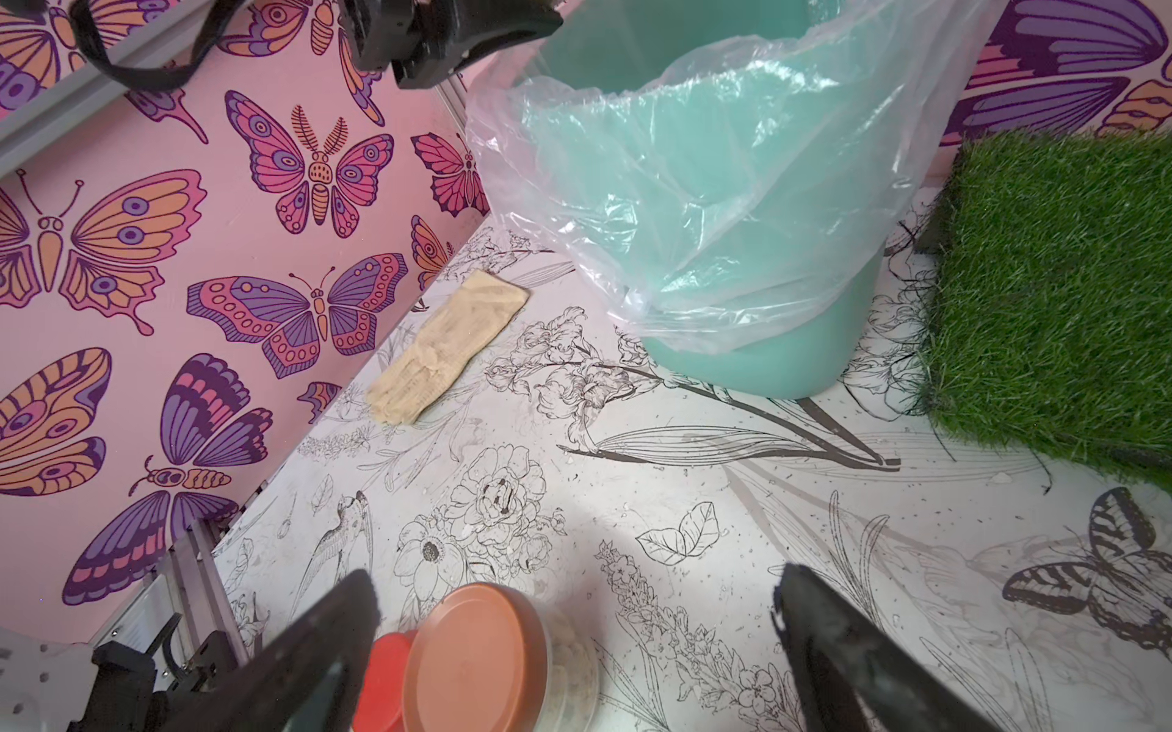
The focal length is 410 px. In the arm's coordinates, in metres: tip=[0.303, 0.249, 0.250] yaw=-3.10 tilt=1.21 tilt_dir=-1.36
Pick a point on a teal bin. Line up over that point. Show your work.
Teal bin: at (705, 141)
Going straight down, the gripper lands at: (730, 690)
Error right in the image ≈ 0.059 m (measured in the arm's xy plane; from this camera angle, the point appears left of the landing spot)
Error up in the image ≈ 0.152 m
Image right, in the arm's axes = (cos(yaw), sin(yaw)) = (cos(-3.10), sin(-3.10)) = (-0.999, -0.042)
Image up, in the arm's axes = (-sin(yaw), cos(yaw)) = (0.042, -0.999)
Move = error right × image right + error up × image up = 0.059 × (-0.999, -0.042) + 0.152 × (0.042, -0.999) = (-0.053, -0.154) m
Target = tip + move = (0.303, 0.249) + (-0.053, -0.154) = (0.250, 0.095) m
Distance to move = √((-0.053)² + (-0.154)²) = 0.163 m
Already lined up (within 0.02 m)? 0.163 ≥ 0.02, so no
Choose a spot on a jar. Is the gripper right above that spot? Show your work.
Jar: at (502, 664)
Going straight down, the gripper lands at: (730, 690)
Error right in the image ≈ -0.101 m
Error up in the image ≈ 0.004 m
Image right, in the arm's axes = (cos(yaw), sin(yaw)) = (cos(-3.10), sin(-3.10)) = (-0.999, -0.042)
Image up, in the arm's axes = (-sin(yaw), cos(yaw)) = (0.042, -0.999)
Move = error right × image right + error up × image up = -0.101 × (-0.999, -0.042) + 0.004 × (0.042, -0.999) = (0.101, 0.000) m
Target = tip + move = (0.303, 0.249) + (0.101, 0.000) = (0.404, 0.249) m
Distance to move = √(0.101² + 0.000²) = 0.101 m
Lined up (within 0.02 m)? 0.101 ≥ 0.02, so no
